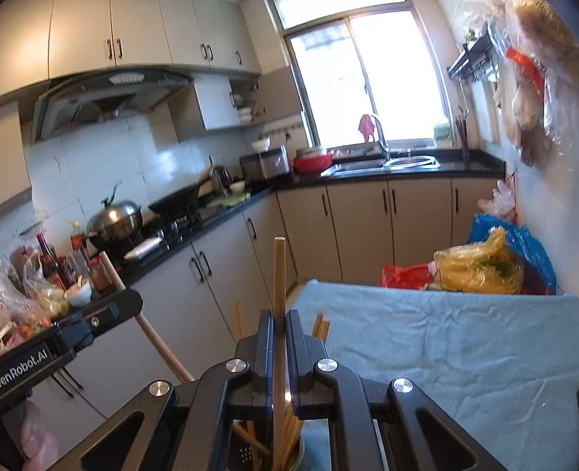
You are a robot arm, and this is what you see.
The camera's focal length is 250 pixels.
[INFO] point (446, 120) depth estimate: 1.4 m
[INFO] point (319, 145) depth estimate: 2.0 m
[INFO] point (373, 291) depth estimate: 0.5 m
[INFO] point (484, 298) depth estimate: 0.4 m
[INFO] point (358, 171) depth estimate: 1.4 m
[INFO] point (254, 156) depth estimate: 1.5 m
